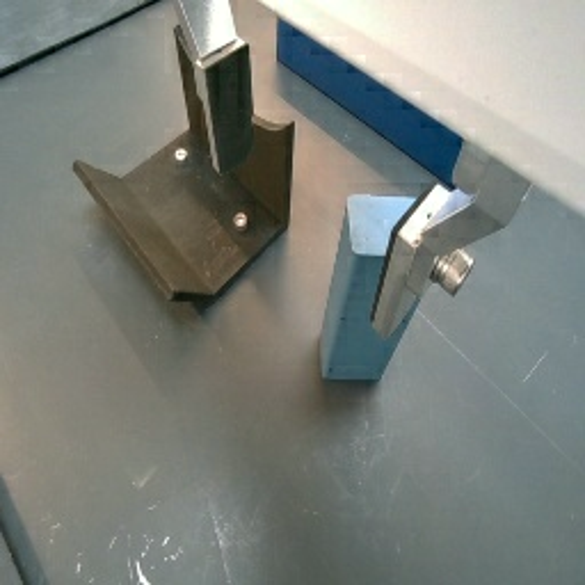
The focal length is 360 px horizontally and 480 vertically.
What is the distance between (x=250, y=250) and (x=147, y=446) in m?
0.121

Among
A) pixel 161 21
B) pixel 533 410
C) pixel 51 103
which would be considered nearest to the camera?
pixel 533 410

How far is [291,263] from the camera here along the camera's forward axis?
27.0 centimetres

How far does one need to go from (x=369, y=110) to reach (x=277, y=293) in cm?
17.0

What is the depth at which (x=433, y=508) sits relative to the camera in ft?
0.663

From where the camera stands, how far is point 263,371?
233 millimetres

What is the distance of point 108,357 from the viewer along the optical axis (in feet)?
0.764

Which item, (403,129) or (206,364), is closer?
(206,364)

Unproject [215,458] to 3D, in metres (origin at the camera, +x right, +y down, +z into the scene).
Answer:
(-0.041, 0.073, 0.209)

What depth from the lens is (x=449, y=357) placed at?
24.3 cm

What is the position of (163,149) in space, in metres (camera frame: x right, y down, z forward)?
(-0.105, -0.092, 0.306)

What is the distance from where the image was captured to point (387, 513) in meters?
0.200

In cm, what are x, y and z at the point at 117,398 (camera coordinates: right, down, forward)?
(-10.5, 5.0, 22.2)

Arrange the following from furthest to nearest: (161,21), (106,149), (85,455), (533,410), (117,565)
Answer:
1. (161,21)
2. (106,149)
3. (533,410)
4. (85,455)
5. (117,565)

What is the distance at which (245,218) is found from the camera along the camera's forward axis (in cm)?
26.9

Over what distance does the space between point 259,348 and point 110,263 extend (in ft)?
0.403

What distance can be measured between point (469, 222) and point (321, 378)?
15.6 cm

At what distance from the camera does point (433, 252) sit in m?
0.101

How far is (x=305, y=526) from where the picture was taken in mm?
196

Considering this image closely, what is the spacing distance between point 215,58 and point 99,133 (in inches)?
8.87

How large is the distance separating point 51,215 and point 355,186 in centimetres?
24.9

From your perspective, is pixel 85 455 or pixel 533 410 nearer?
pixel 85 455

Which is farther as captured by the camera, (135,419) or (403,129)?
(403,129)
